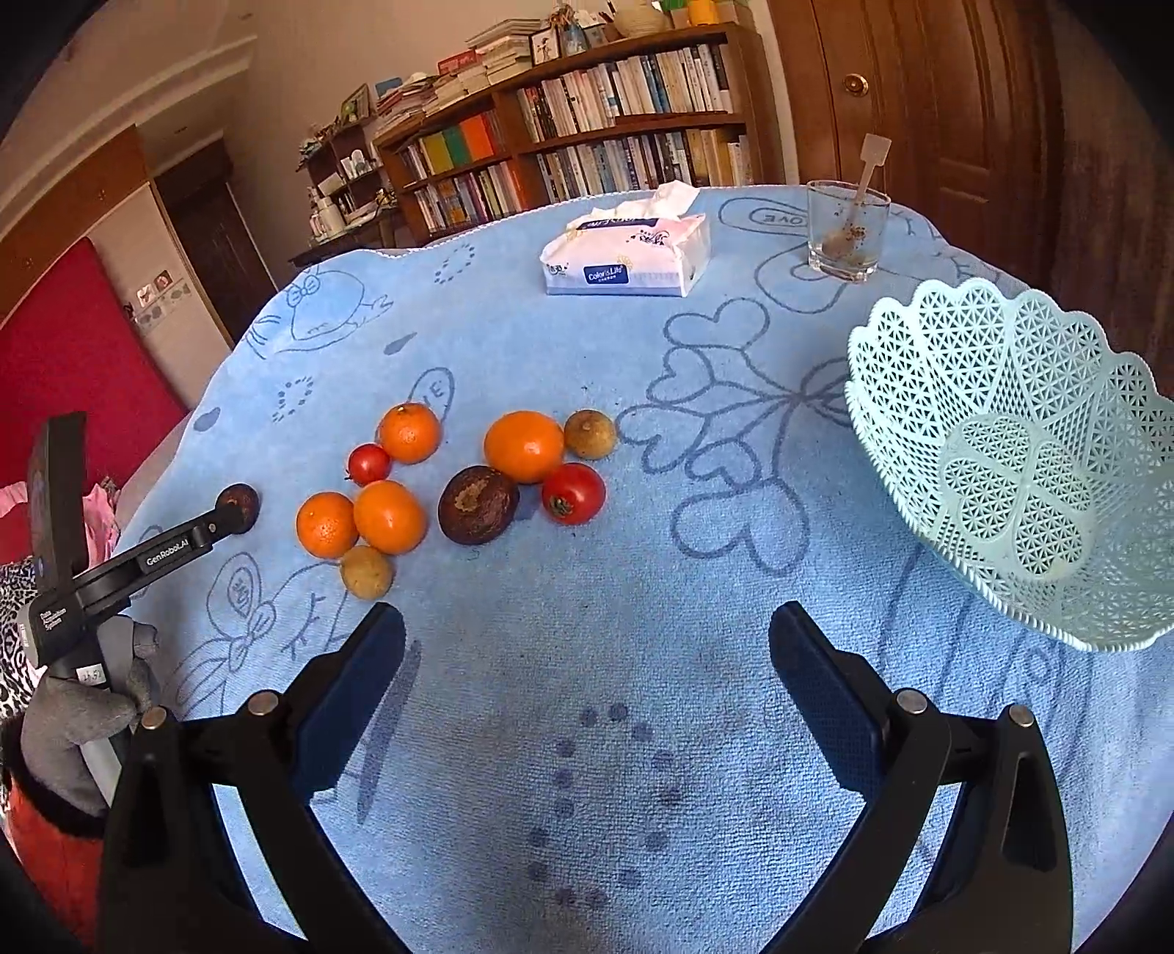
Q1. If I tell someone to run a cable straight from the camera to one object, which needs more cable, the tissue pack or the tomato @ 572,492? Answer in JSON.
A1. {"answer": "the tissue pack"}

Q2. Which item needs only a narrow doorway for the arm to carry it through, the tissue pack or the tomato @ 572,492? Answer in JSON.
A2. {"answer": "the tomato"}

Q3. If a cord tied at the lens exactly reached the tissue pack, would it be too short for the tomato @ 572,492? Answer in JSON.
A3. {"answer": "no"}

Q4. At the same range, which of the tissue pack or the tomato @ 572,492 would return fewer points to a depth camera? Answer in JSON.
A4. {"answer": "the tomato"}

